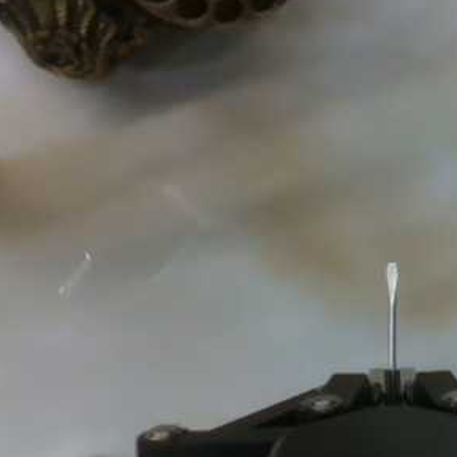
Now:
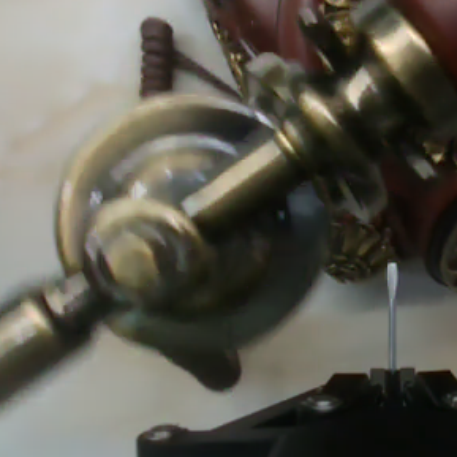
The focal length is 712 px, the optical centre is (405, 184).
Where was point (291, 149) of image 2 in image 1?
out of view
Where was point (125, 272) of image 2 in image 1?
out of view
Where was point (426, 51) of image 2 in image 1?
out of view
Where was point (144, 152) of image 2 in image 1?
out of view
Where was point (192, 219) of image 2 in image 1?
out of view
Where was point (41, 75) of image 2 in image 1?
out of view
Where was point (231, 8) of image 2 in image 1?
out of view
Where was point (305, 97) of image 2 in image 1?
out of view
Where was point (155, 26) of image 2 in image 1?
out of view
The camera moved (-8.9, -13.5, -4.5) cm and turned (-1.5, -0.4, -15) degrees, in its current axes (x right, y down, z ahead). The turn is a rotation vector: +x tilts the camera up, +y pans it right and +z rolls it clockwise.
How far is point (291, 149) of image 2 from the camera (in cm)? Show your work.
Same point in image 1: out of view, so can't triangulate
Depth by eye ≈ 12.1 cm
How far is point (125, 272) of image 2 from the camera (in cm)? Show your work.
Same point in image 1: out of view, so can't triangulate
Depth by eye ≈ 11.3 cm
